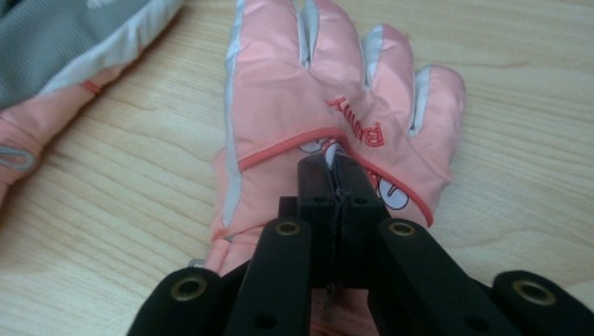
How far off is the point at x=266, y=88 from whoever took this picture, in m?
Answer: It's roughly 0.119 metres from the lens.
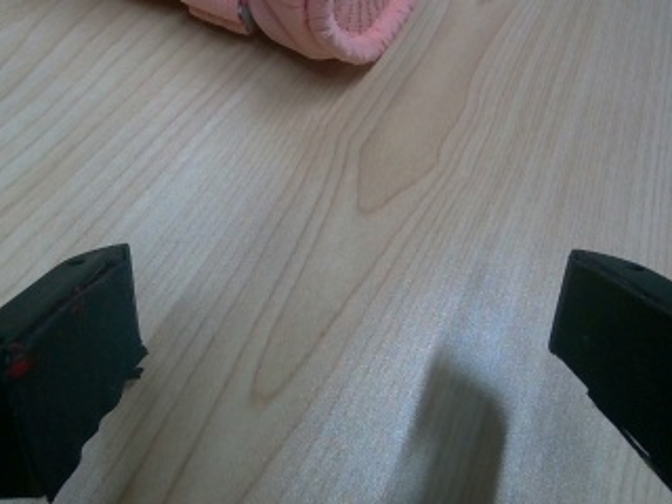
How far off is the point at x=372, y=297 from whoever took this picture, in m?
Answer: It's roughly 0.116 metres from the lens.
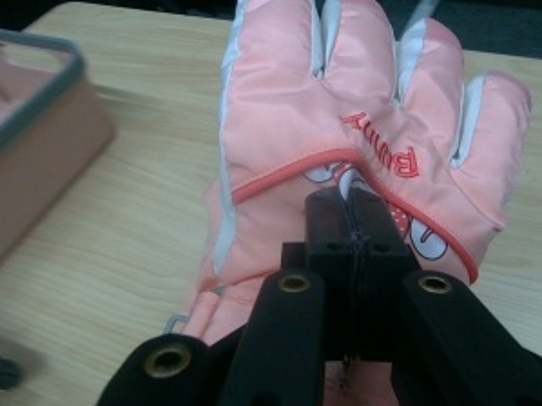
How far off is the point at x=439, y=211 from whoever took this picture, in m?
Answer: It's roughly 0.114 metres from the lens.
